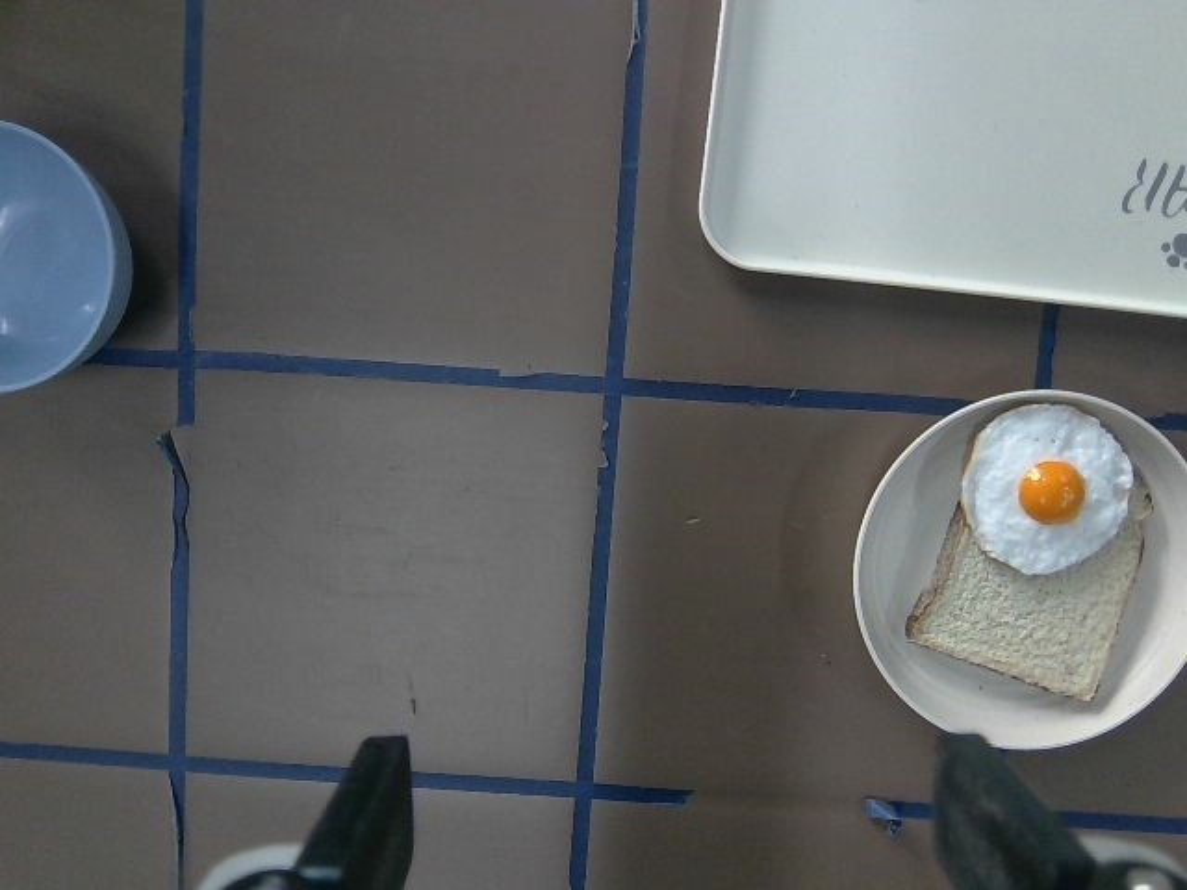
need width of the fried egg
89 mm.
Can you tell how far the fried egg is from the camera?
451 mm.
Need depth of the bread from the camera.
472 mm.
How far from the camera would you say the plate near (961, 696) is?
485 mm.
